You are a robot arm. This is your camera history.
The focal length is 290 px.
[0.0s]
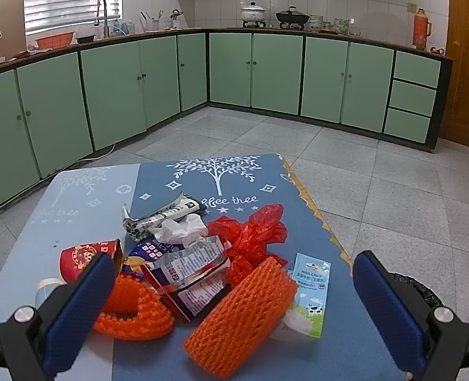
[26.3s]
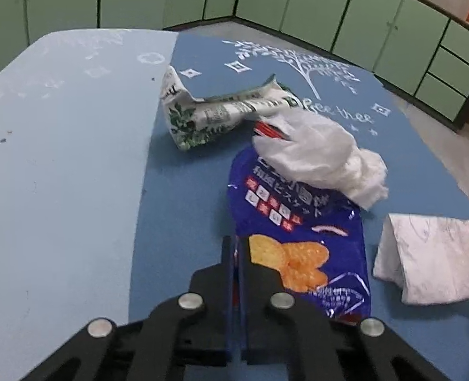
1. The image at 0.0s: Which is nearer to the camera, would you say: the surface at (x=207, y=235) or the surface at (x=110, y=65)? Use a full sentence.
Comparing the surface at (x=207, y=235) and the surface at (x=110, y=65), the smaller distance from the camera belongs to the surface at (x=207, y=235).
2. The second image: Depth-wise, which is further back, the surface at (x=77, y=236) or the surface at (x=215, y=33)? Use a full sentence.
Between the surface at (x=215, y=33) and the surface at (x=77, y=236), the one that lies farther from the camera is the surface at (x=215, y=33).
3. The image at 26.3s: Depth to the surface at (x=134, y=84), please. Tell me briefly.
The surface at (x=134, y=84) sits 0.26 metres from the camera.
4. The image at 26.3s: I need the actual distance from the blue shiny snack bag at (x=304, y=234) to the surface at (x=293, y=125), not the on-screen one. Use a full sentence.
distance from the blue shiny snack bag at (x=304, y=234) to the surface at (x=293, y=125) is roughly 0.07 metres
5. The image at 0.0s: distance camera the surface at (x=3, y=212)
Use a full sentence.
The camera sees the surface at (x=3, y=212) at a depth of 1.27 metres.
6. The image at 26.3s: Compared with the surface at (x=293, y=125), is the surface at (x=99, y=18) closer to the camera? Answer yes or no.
no
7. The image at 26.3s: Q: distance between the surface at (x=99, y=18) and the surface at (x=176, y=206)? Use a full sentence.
The distance of the surface at (x=99, y=18) from the surface at (x=176, y=206) is about 1.62 metres.
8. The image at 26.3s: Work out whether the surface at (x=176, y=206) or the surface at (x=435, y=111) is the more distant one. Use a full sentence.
Depth comparison of the surface at (x=176, y=206) and the surface at (x=435, y=111): the farther is the surface at (x=435, y=111).
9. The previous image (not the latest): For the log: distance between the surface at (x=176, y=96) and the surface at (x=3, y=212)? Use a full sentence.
In the real scene, the surface at (x=176, y=96) and the surface at (x=3, y=212) are separated by 1.67 metres, point to point.
